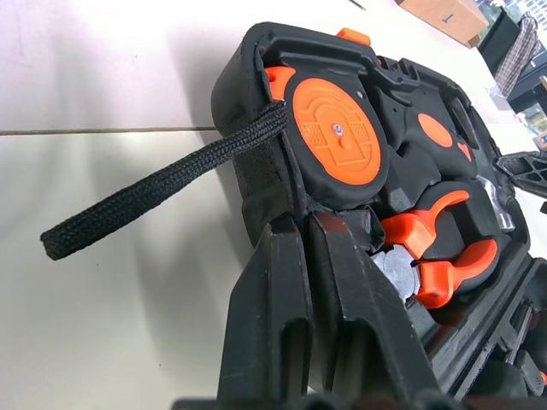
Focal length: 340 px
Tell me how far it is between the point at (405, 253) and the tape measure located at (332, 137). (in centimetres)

5.7

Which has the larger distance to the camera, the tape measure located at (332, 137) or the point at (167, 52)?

point at (167, 52)

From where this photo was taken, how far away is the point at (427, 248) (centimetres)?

15.8

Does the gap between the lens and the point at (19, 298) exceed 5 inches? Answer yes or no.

no

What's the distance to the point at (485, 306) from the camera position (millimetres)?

160

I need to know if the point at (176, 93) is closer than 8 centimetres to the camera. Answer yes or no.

no

